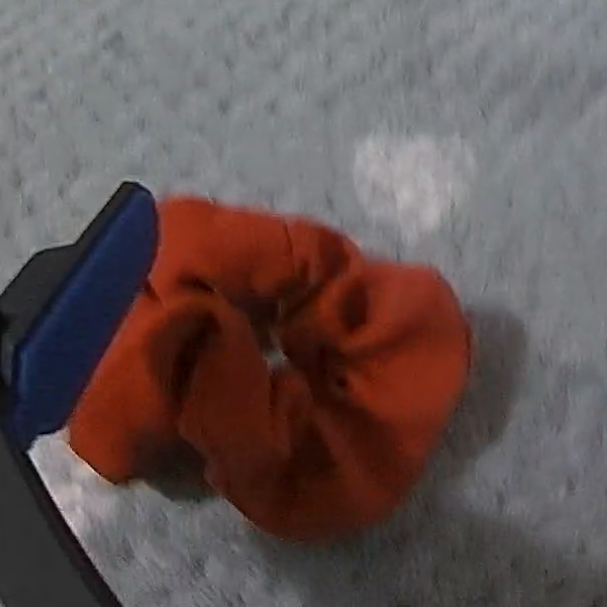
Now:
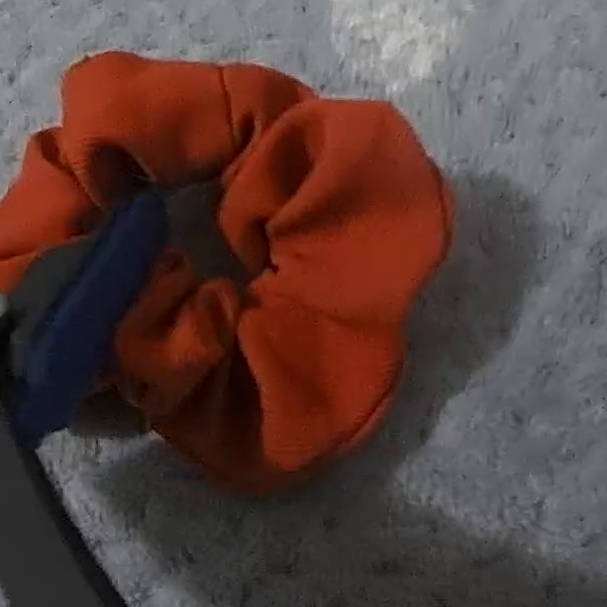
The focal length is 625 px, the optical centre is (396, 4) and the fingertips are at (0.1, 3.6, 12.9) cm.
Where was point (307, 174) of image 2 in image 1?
[369, 319]
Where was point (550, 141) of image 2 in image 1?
[534, 284]
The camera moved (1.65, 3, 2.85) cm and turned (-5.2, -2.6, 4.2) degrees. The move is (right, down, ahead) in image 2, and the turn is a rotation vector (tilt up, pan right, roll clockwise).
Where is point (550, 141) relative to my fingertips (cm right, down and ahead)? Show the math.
In image 1: (534, 284)
Lens distortion: too large to triangulate
Depth by eye: about 13.7 cm
Right of the camera: about 3.5 cm
Down from the camera: about 3.1 cm
Offset = (right, down, depth) - fingertips = (3.5, 3.1, 13.7) - (0.1, 3.6, 12.9) = (3.4, -0.5, 0.8) cm
Between the fingers? maybe
